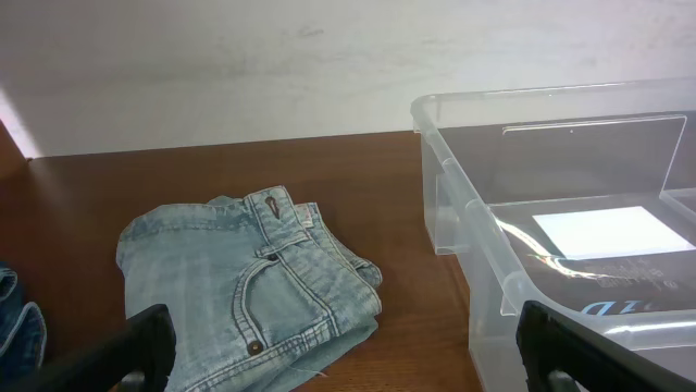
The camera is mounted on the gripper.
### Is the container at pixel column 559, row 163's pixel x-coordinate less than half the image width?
No

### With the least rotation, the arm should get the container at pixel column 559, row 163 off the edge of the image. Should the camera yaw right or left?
Left

